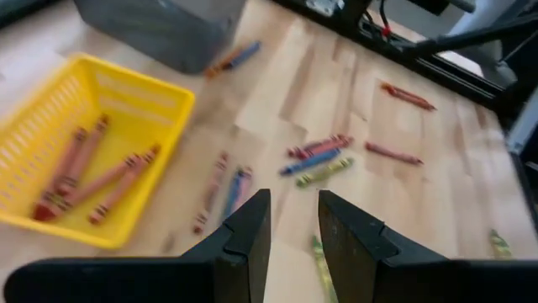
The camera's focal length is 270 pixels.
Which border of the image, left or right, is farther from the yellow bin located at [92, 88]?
right
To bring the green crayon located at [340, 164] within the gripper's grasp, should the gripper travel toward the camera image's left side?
no
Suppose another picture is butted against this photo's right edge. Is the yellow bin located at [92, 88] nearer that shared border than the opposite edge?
no
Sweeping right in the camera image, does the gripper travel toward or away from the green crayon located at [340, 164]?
toward
